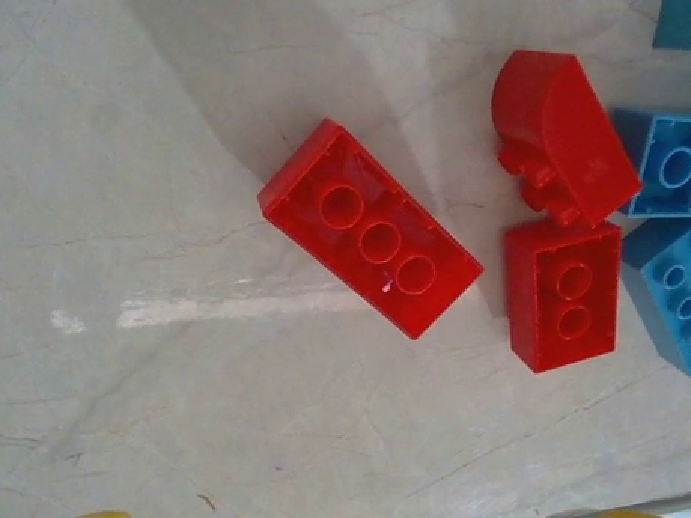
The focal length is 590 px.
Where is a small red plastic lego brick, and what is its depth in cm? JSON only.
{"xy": [330, 199], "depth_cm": 16.5}
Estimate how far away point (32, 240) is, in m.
0.169
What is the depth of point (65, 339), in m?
0.184
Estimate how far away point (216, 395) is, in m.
0.206
